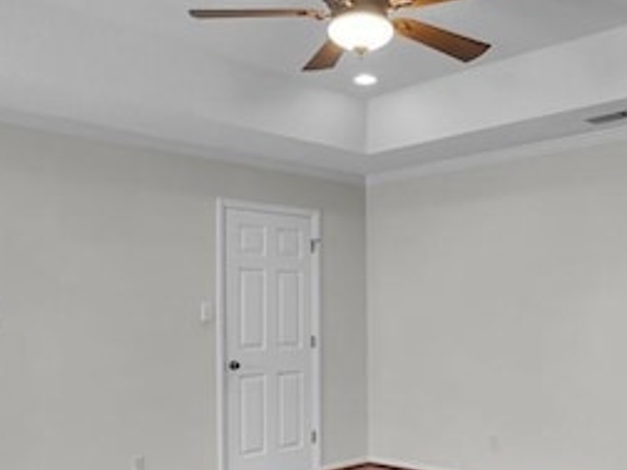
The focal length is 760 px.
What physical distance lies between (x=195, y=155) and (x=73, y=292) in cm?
133

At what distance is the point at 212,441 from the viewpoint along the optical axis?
547 cm

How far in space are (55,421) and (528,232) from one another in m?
3.46

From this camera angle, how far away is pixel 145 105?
4512mm

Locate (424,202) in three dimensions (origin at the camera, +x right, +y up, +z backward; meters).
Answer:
(0.93, 0.25, -6.26)

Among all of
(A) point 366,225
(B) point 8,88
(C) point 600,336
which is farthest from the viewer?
(A) point 366,225

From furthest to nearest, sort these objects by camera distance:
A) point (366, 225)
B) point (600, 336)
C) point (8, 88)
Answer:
point (366, 225), point (600, 336), point (8, 88)

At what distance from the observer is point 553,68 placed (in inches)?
181

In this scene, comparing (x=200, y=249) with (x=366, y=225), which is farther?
(x=366, y=225)

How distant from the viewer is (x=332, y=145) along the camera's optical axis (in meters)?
5.46

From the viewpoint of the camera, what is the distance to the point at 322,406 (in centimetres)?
618

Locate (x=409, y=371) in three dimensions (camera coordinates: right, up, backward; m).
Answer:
(0.81, -1.16, -6.25)

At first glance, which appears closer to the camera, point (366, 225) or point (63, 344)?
point (63, 344)

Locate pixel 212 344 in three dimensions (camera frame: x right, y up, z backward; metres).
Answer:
(-0.72, -0.81, -5.55)

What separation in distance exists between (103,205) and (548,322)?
316 centimetres

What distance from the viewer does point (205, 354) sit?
216 inches

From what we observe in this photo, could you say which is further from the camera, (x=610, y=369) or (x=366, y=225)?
(x=366, y=225)

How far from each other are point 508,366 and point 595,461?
935 mm

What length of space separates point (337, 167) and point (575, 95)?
7.26 ft

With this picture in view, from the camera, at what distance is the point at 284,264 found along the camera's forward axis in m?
6.09

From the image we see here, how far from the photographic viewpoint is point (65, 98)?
4.36m

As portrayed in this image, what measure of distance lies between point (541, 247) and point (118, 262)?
294 centimetres

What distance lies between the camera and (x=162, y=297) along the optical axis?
5.32 m
